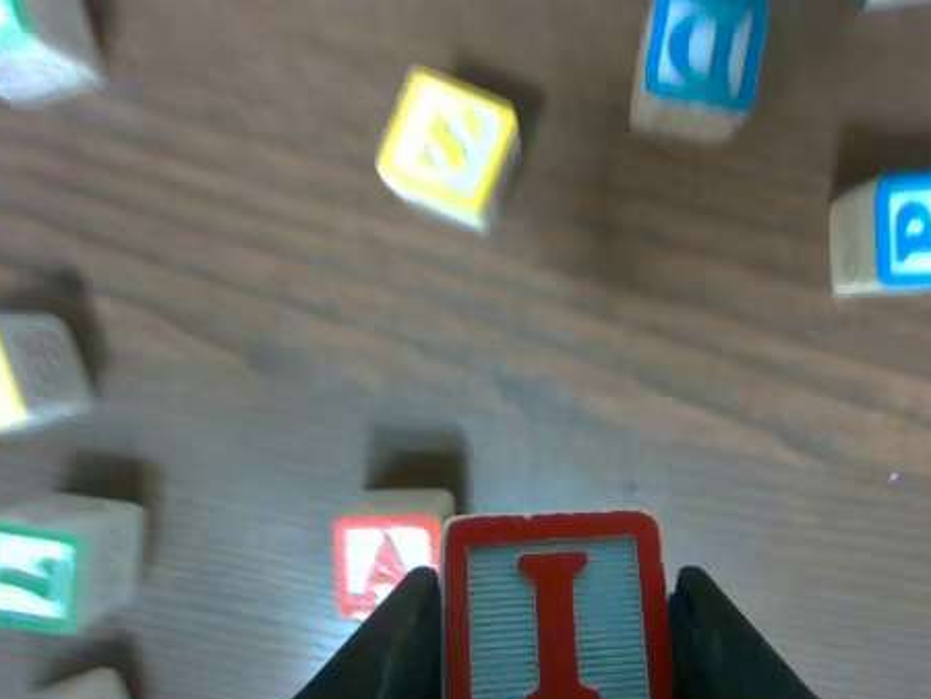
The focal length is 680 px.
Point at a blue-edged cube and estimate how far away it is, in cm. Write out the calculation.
Pixel: (909, 218)
Endpoints: (905, 175), (911, 293)
Apparent size = sqrt((911 - 905)^2 + (293 - 175)^2) = 118 px
Physical size ≈ 3.1 cm
Depth = focal length * physical size / apparent size = 680 * 3.1 / 118 = 17.9 cm
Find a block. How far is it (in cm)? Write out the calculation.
Pixel: (449, 147)
Endpoints: (426, 209), (473, 87)
Apparent size = sqrt((473 - 426)^2 + (209 - 87)^2) = 131 px
Physical size ≈ 3.3 cm
Depth = focal length * physical size / apparent size = 680 * 3.3 / 131 = 17.1 cm
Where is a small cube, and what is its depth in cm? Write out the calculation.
Pixel: (58, 546)
Endpoints: (49, 630), (62, 495)
Apparent size = sqrt((62 - 49)^2 + (630 - 495)^2) = 136 px
Physical size ≈ 4.0 cm
Depth = focal length * physical size / apparent size = 680 * 4.0 / 136 = 20.0 cm
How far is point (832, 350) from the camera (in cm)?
21.0
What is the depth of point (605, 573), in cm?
8.8
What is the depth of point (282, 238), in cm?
20.7
